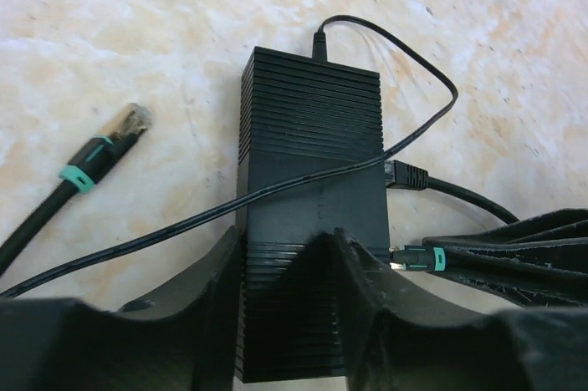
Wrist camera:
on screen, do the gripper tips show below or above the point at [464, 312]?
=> The gripper tips appear above the point at [464, 312] in the 2D image.
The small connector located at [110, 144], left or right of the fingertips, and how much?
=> 74 mm left, approximately.
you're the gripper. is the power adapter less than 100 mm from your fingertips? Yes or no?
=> Yes
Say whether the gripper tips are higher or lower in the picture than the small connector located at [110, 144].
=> In the picture, the gripper tips appear lower than the small connector located at [110, 144].
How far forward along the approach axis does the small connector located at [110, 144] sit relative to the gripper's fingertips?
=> I'd say 26 mm.
